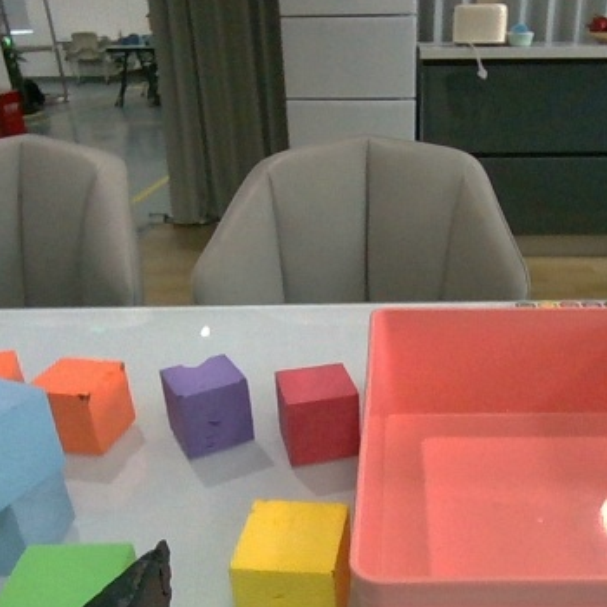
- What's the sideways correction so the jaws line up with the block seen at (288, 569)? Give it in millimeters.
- 55 millimeters left
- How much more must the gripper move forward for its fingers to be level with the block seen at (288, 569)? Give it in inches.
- roughly 8.2 inches
